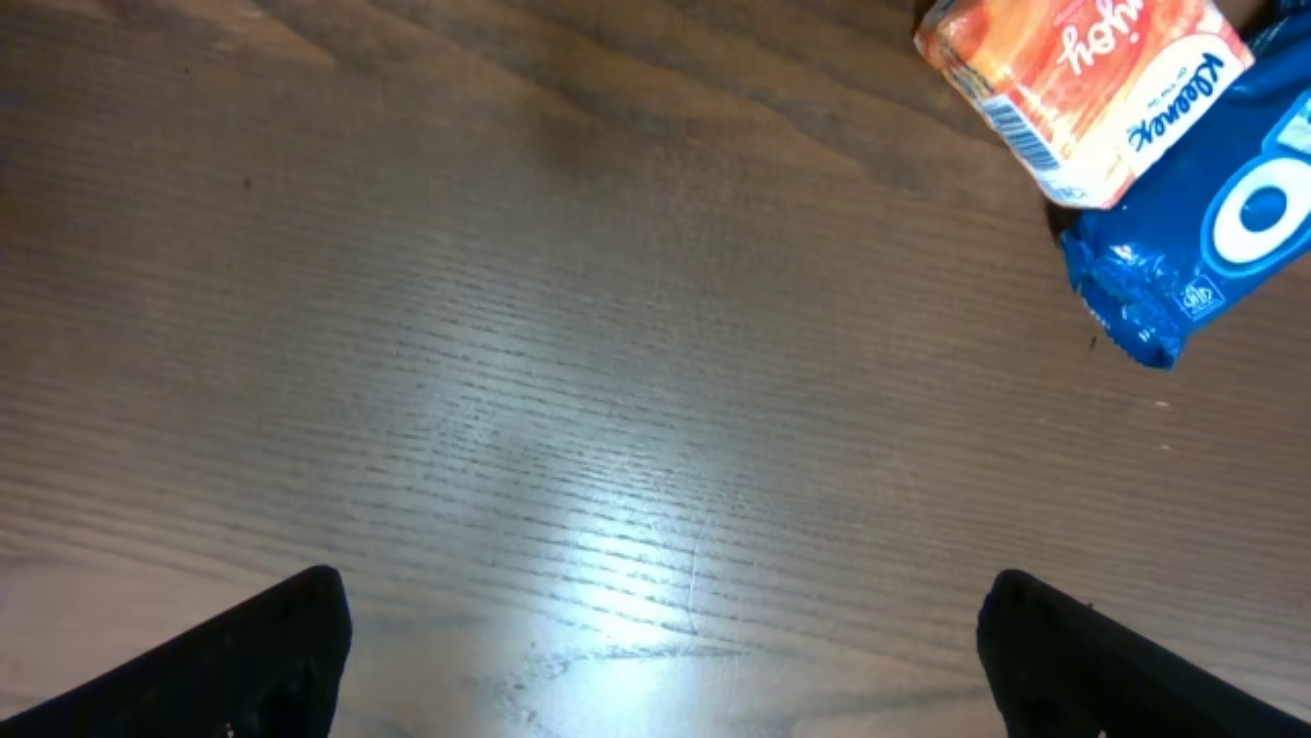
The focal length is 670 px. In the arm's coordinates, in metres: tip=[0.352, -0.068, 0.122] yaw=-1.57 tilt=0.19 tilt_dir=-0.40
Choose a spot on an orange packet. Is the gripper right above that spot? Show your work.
Orange packet: pixel (1090, 74)
Spot straight below the gripper: (627, 358)
Gap right in the picture ~ 0.122 m
Gap up in the picture ~ 0.087 m
Picture right, in the arm's axes = (cos(yaw), sin(yaw)) = (cos(-1.57), sin(-1.57)) = (0.001, -1.000)
Picture up, in the arm's axes = (-sin(yaw), cos(yaw)) = (1.000, 0.001)
Move = gap right * picture right + gap up * picture up = 0.122 * (0.001, -1.000) + 0.087 * (1.000, 0.001) = (0.087, -0.122) m
Goal = tip + move = (0.352, -0.068) + (0.087, -0.122) = (0.439, -0.190) m
Length of the move = sqrt(0.087**2 + (-0.122)**2) = 0.150 m
Lined up (within 0.02 m)? 0.150 >= 0.02, so no
